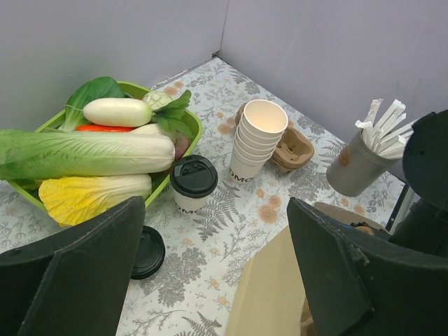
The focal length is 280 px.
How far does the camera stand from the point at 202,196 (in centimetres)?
49.9

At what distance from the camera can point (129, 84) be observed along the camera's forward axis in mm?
673

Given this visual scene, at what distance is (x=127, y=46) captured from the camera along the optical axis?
0.652 metres

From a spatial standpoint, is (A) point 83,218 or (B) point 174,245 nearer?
(A) point 83,218

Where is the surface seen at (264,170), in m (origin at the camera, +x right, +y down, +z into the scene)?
(0.116, 0.000, 0.699)

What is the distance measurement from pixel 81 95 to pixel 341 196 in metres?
0.648

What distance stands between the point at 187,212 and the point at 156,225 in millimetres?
68

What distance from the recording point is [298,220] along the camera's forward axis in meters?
0.134

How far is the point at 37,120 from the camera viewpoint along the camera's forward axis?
1.921 ft

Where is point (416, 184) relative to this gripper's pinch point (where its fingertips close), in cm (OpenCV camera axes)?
(11.5, -1.0, 0.7)

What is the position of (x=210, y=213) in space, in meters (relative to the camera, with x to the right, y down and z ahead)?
(-0.016, 0.094, 0.600)

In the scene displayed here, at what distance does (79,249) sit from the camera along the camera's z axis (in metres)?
0.081

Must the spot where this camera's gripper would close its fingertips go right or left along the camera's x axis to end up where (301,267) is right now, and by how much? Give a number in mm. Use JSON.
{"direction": "right", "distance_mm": 40}

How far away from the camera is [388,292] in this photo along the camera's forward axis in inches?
2.44

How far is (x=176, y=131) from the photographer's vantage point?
0.586 meters

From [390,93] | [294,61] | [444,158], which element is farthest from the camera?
[294,61]

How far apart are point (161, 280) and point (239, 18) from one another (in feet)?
2.582

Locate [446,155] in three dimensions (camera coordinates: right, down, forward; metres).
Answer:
(0.123, -0.008, 0.145)

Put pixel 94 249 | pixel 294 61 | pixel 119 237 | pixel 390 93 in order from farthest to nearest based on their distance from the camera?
pixel 294 61, pixel 390 93, pixel 119 237, pixel 94 249

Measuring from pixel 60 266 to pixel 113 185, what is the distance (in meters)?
0.449

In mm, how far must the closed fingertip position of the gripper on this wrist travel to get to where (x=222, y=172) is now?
521

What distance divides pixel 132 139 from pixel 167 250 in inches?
8.83

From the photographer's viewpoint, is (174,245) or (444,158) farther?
(174,245)

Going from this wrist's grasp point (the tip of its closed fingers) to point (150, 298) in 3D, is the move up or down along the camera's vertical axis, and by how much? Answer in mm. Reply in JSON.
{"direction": "down", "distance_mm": 208}

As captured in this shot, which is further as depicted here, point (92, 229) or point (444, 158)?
point (444, 158)

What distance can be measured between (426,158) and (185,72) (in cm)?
82.0

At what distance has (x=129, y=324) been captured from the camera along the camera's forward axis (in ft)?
1.488
